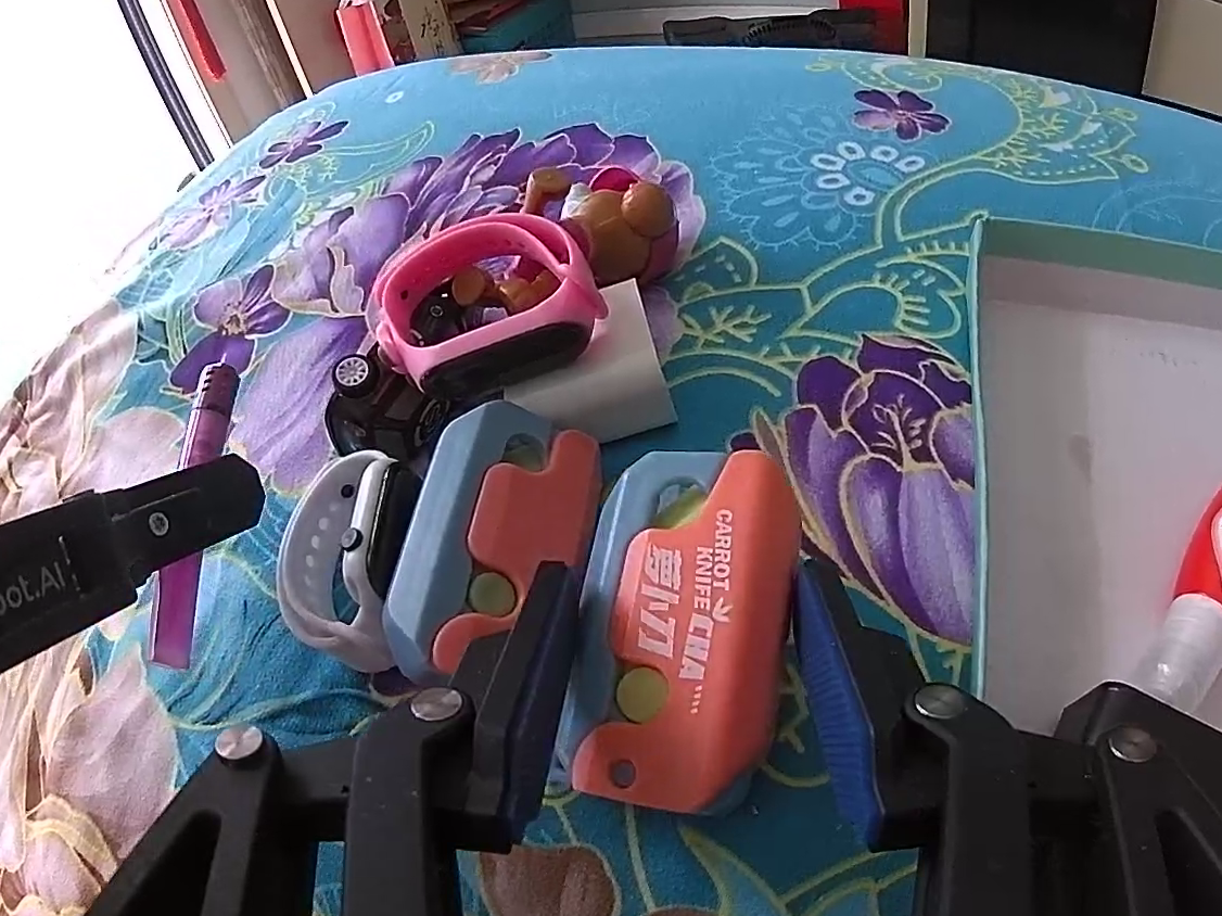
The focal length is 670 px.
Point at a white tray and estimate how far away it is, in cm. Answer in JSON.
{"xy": [1117, 422], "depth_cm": 15.9}
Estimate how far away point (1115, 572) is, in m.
0.133
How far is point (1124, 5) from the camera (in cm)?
78.7
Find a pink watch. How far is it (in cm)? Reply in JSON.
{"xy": [487, 303], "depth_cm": 19.0}
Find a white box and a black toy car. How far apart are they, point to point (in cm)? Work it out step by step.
White box: pixel (612, 368), depth ≈ 16.8 cm
Black toy car: pixel (379, 401), depth ≈ 17.2 cm
Difference across the image ≈ 6.7 cm
Depth difference = 17.2 - 16.8 = 0.4 cm
Straight-line distance = √(difference across the image² + depth difference²) = √(6.7² + 0.4²) = 6.7 cm
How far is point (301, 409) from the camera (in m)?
0.211
